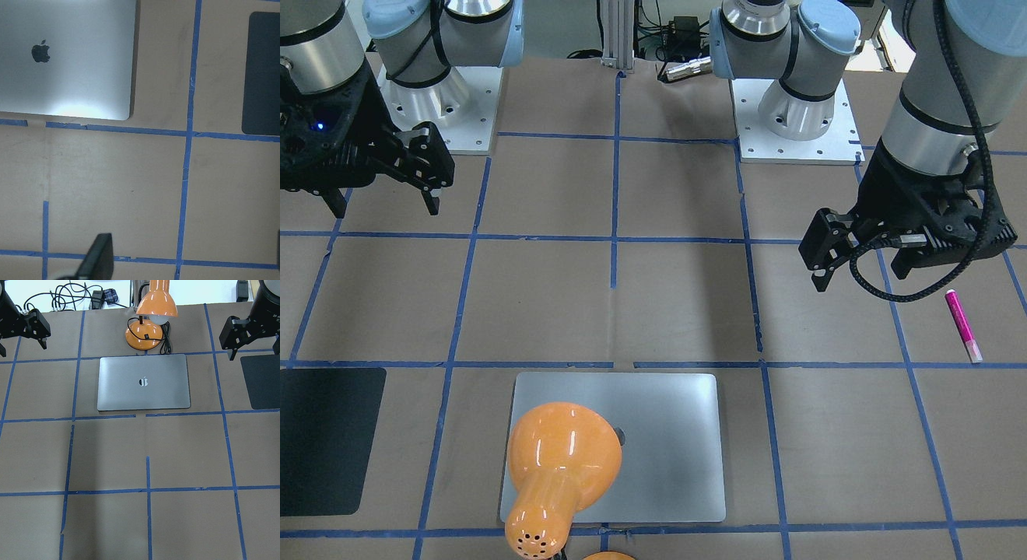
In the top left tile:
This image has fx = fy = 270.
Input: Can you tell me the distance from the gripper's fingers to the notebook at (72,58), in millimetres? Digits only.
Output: 394
